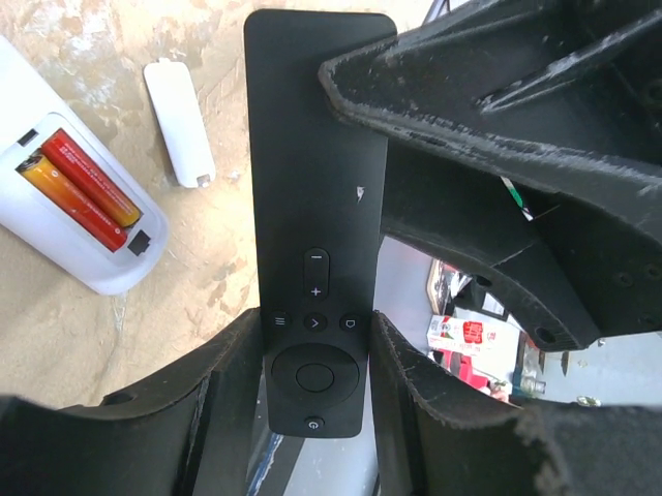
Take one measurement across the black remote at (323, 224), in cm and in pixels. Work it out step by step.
Actual size ≈ 3.7 cm
Edge pixels: (255, 222), (378, 227)
Size in the image = √((378 - 255)² + (227 - 222)²) = 123 px
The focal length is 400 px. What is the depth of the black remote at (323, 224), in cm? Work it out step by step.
Distance = focal length × actual size / size in the image = 400 × 3.7 / 123 = 12.0 cm
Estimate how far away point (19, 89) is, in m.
0.124
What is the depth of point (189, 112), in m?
0.206
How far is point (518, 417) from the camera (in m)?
0.037
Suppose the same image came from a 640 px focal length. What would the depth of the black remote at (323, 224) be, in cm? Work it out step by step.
Distance = focal length × actual size / size in the image = 640 × 3.7 / 123 = 19.3 cm
